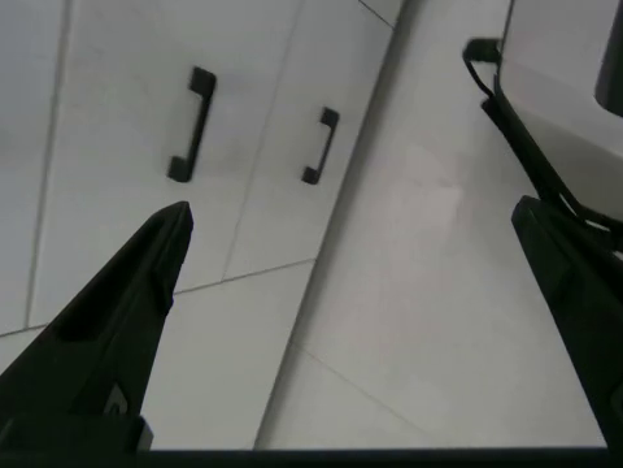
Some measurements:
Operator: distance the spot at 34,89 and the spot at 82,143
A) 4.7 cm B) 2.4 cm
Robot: A) 4.7 cm
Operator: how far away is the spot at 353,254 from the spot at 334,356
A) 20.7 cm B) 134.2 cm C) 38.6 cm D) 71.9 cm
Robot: A) 20.7 cm
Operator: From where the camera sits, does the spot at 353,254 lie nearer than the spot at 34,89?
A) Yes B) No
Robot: B) No
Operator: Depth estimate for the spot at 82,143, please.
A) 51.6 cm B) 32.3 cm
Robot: B) 32.3 cm
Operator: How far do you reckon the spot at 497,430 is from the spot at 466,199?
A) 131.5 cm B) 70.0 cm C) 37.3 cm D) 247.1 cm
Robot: C) 37.3 cm
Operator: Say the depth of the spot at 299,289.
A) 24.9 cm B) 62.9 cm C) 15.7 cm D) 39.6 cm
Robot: B) 62.9 cm
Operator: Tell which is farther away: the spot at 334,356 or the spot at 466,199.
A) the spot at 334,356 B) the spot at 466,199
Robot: A) the spot at 334,356
